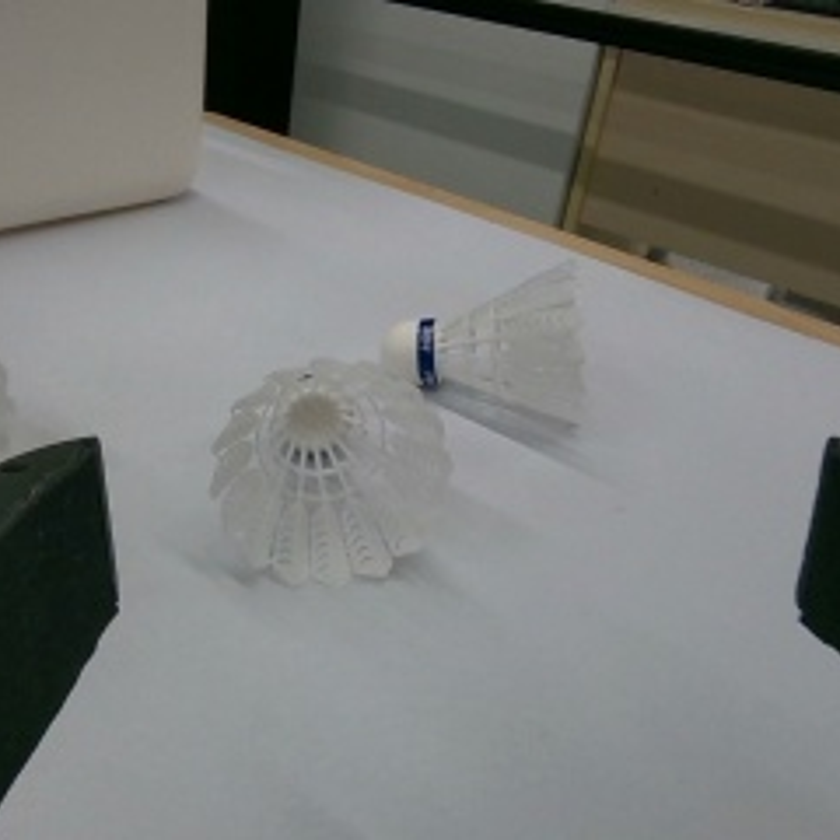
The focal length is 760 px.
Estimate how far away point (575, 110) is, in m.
1.443
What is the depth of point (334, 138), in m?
1.816
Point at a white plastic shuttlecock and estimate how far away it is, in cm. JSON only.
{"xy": [330, 446], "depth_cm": 21.6}
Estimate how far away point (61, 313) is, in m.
0.325
